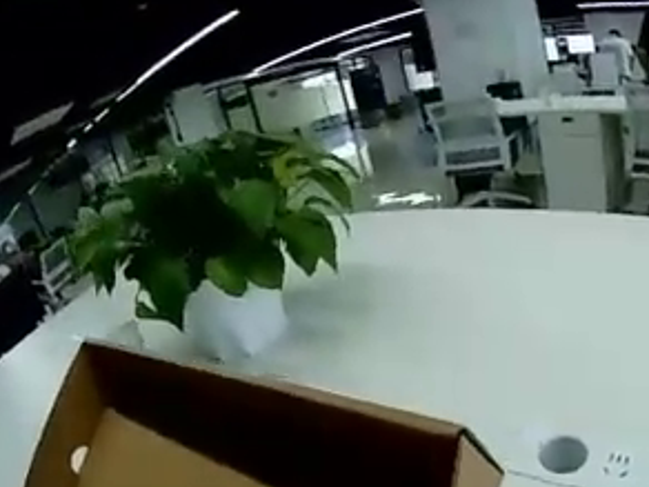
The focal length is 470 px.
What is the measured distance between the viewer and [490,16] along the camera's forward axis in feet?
15.507

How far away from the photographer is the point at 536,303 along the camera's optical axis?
1.745ft

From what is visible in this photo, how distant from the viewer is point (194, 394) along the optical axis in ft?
0.708

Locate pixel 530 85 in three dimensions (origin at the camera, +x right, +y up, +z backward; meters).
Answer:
(2.152, 1.914, -4.780)

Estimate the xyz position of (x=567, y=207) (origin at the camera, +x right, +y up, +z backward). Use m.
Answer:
(1.524, 0.300, -2.751)

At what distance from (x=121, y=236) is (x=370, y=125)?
5709mm

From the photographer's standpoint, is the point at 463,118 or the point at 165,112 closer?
the point at 463,118

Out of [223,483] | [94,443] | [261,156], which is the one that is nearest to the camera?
[223,483]

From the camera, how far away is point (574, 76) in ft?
14.679

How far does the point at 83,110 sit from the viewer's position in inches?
218.81

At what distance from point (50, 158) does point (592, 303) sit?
6.606 metres

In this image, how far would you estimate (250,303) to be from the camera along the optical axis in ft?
2.038

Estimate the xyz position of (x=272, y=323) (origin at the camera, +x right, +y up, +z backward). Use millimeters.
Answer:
(-74, -109, -652)

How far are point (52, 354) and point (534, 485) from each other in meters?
1.155

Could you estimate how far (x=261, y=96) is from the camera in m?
6.011

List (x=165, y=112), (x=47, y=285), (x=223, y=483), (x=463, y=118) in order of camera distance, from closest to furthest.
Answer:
(x=223, y=483) → (x=463, y=118) → (x=47, y=285) → (x=165, y=112)

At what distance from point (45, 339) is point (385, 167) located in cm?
476.5

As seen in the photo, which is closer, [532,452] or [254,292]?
[532,452]

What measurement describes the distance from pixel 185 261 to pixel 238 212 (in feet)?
0.263

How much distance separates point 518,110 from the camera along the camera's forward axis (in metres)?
2.904

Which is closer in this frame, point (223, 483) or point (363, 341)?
point (223, 483)

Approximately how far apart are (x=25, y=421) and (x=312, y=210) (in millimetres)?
681

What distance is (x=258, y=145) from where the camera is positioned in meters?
0.574
